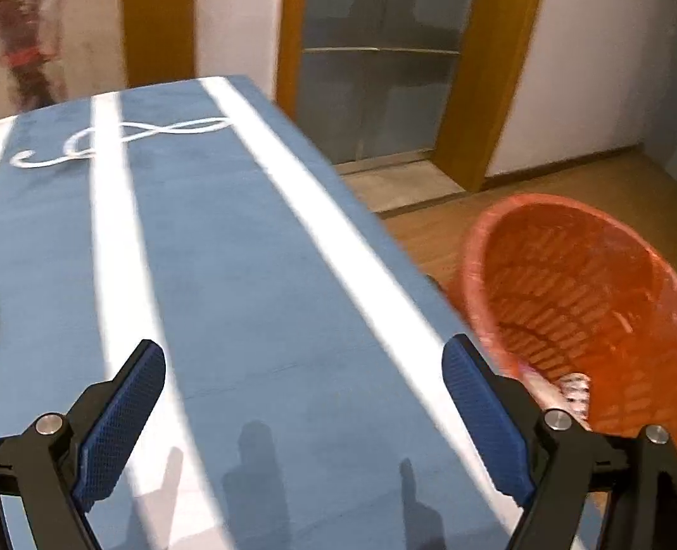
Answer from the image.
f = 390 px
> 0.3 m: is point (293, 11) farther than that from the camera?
Yes
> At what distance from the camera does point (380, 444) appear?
0.156 m
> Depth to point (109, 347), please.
0.162 m
